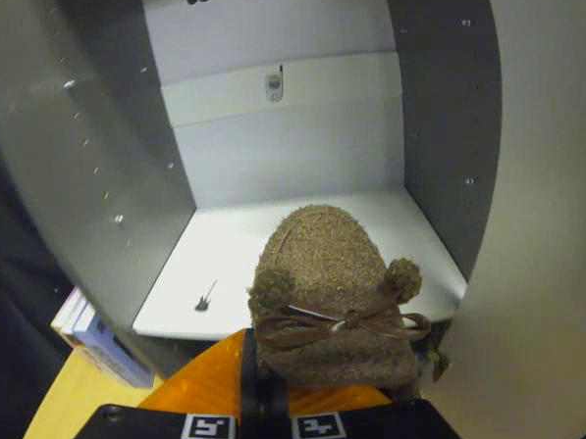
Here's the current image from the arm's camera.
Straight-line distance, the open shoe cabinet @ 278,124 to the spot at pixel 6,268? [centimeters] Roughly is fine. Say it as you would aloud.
Eighty-nine centimetres
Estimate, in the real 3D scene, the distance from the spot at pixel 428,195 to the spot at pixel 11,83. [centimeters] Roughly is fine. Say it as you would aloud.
Forty-five centimetres
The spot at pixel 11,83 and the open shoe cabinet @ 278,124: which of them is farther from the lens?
The open shoe cabinet @ 278,124
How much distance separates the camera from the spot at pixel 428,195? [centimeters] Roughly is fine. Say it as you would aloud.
Thirty-eight centimetres
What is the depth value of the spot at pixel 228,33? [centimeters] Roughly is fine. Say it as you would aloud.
Thirty-six centimetres
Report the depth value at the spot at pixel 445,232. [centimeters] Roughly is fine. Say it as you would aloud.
Thirty-four centimetres
